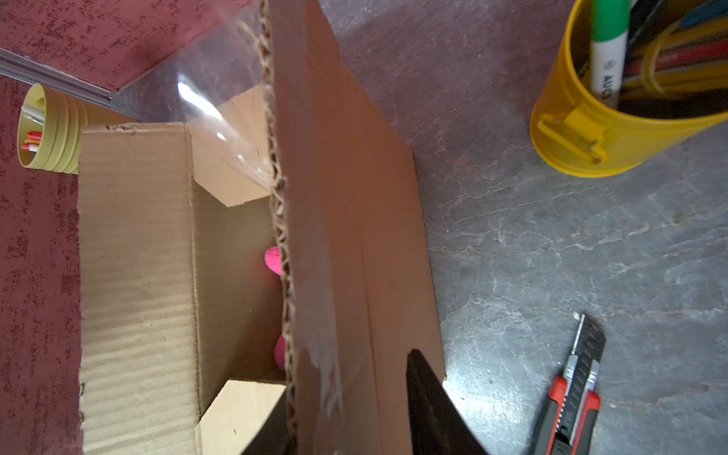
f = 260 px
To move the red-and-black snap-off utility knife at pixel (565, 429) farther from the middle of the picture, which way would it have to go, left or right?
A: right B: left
A
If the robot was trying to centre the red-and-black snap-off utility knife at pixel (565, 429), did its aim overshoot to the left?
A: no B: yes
B
